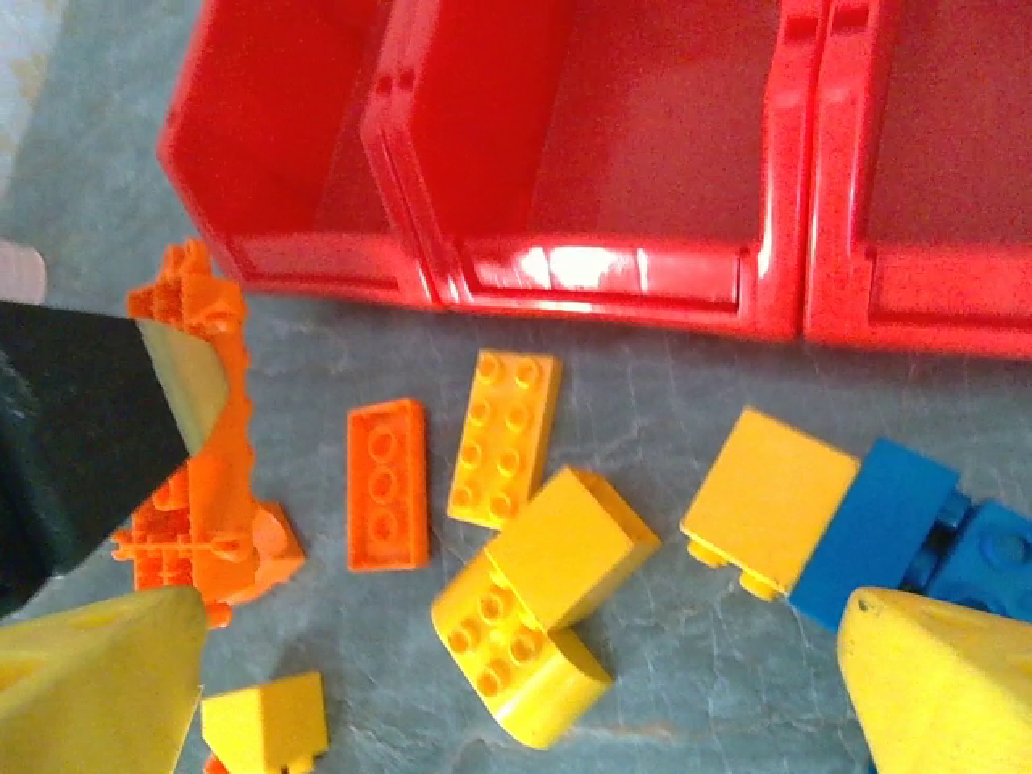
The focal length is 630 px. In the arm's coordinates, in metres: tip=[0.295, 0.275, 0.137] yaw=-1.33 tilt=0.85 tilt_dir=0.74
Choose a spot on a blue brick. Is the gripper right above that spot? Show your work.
Blue brick: at (900, 492)
Going straight down, the gripper lands at: (709, 585)
Error right in the image ≈ 0.054 m
Error up in the image ≈ 0.024 m
Image right, in the arm's axes = (cos(yaw), sin(yaw)) = (cos(-1.33), sin(-1.33)) = (0.238, -0.971)
Image up, in the arm's axes = (-sin(yaw), cos(yaw)) = (0.971, 0.238)
Move = error right · image right + error up · image up = 0.054 · (0.238, -0.971) + 0.024 · (0.971, 0.238) = (0.036, -0.047) m
Goal = tip + move = (0.295, 0.275) + (0.036, -0.047) = (0.331, 0.228) m
Length of the move = √(0.036² + (-0.047)²) = 0.059 m
Lined up (within 0.02 m)? 0.059 ≥ 0.02, so no
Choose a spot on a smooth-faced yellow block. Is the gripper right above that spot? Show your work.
Smooth-faced yellow block: at (765, 507)
Going straight down, the gripper lands at: (709, 585)
Error right in the image ≈ 0.023 m
Error up in the image ≈ 0.021 m
Image right, in the arm's axes = (cos(yaw), sin(yaw)) = (cos(-1.33), sin(-1.33)) = (0.238, -0.971)
Image up, in the arm's axes = (-sin(yaw), cos(yaw)) = (0.971, 0.238)
Move = error right · image right + error up · image up = 0.023 · (0.238, -0.971) + 0.021 · (0.971, 0.238) = (0.026, -0.017) m
Goal = tip + move = (0.295, 0.275) + (0.026, -0.017) = (0.321, 0.258) m
Length of the move = √(0.026² + (-0.017)²) = 0.031 m
Lined up (within 0.02 m)? 0.031 ≥ 0.02, so no
